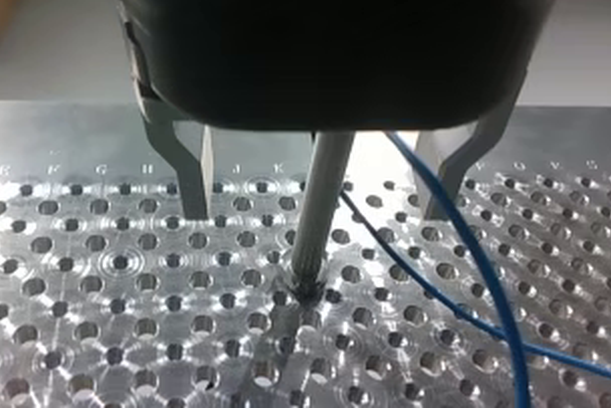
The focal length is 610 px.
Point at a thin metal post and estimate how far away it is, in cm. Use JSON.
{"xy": [334, 143], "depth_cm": 18.6}
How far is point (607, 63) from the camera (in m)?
1.697
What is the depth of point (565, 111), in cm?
34.1
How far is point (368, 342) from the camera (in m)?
0.221
